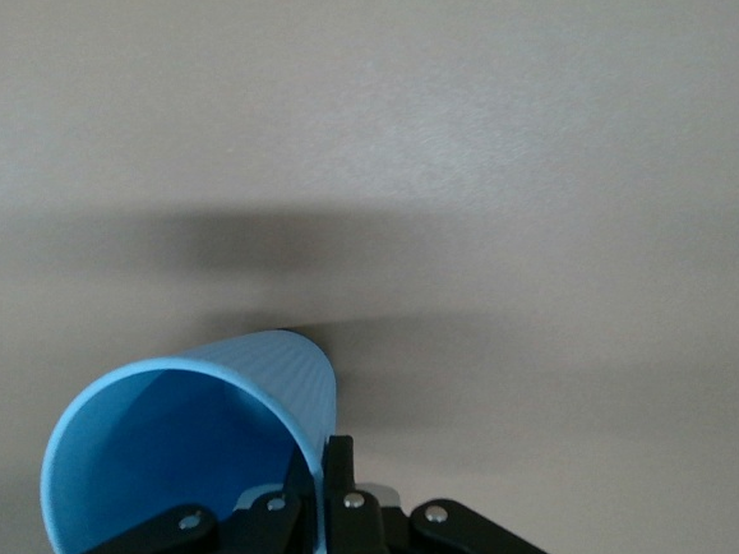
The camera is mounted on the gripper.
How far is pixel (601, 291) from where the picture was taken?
239 mm
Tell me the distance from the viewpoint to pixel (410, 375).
245 mm
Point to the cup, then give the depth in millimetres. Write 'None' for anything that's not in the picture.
(189, 441), 192 mm
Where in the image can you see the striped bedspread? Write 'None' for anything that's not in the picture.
None
